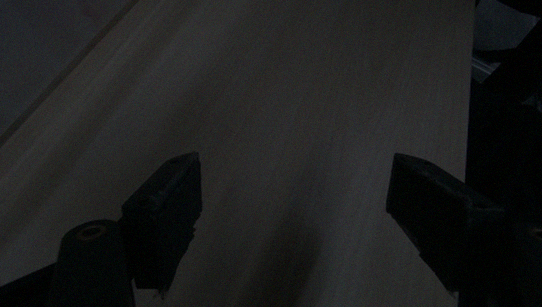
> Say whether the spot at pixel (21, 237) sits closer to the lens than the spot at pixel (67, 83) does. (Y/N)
Y
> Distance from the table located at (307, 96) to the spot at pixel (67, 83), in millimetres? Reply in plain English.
The distance is about 125 millimetres.
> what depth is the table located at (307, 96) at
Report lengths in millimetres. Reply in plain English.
162 millimetres from the camera.
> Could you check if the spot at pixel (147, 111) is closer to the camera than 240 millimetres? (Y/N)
Y
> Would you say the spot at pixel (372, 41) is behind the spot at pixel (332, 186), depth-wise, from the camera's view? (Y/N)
Y
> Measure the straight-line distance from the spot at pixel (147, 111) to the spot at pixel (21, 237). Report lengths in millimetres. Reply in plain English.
Best guess: 72 millimetres.
